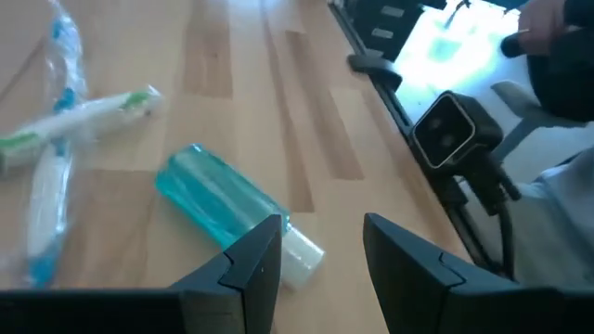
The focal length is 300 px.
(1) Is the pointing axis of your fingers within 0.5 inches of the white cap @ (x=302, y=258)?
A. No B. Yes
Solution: A
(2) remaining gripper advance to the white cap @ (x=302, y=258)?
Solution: 1.6 centimetres
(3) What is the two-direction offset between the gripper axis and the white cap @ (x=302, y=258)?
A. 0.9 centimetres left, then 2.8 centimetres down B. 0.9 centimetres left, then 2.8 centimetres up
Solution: A
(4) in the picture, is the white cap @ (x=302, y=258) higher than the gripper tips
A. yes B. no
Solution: B
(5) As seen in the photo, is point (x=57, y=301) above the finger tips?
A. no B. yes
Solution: A
